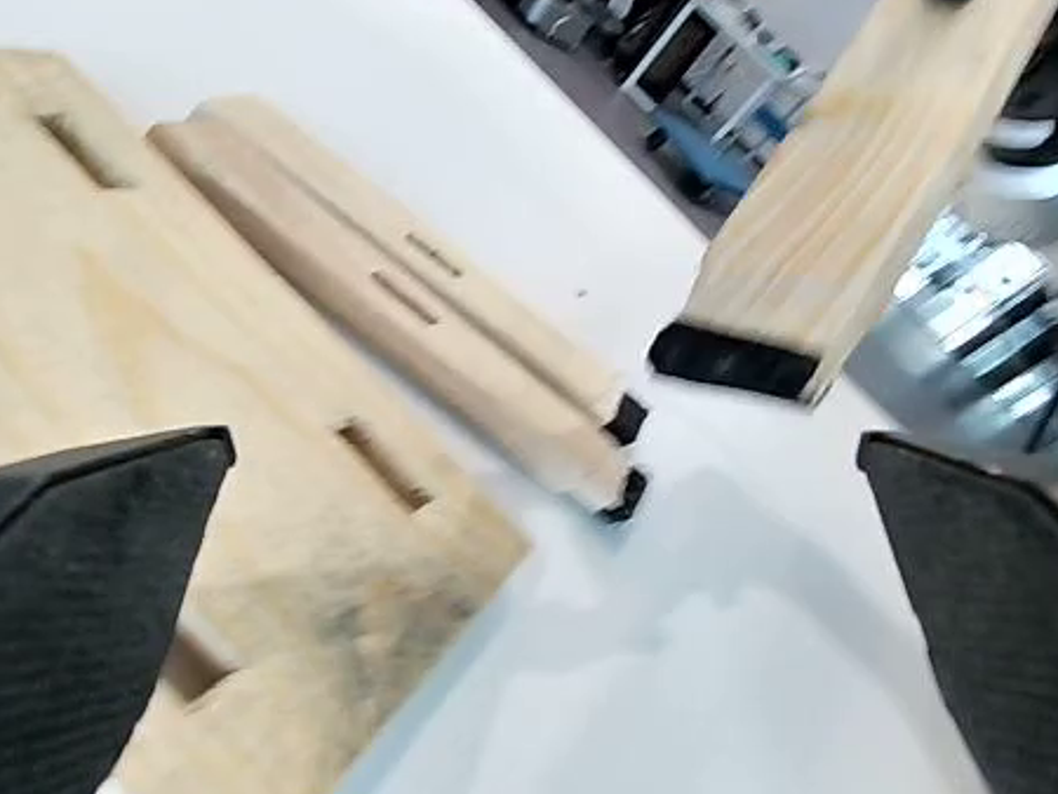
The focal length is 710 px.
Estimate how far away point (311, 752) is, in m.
0.156
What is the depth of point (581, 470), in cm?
30.3
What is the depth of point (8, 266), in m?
0.183
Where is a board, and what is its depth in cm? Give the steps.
Position in the image: (800, 268)
Endpoints: (846, 52), (982, 141)
Size in pixels = √((982 − 846)² + (141 − 52)²) = 163 px
True size ≈ 4.2 cm
Depth = focal length × true size / size in pixels = 710 × 4.2 / 163 = 18.3 cm
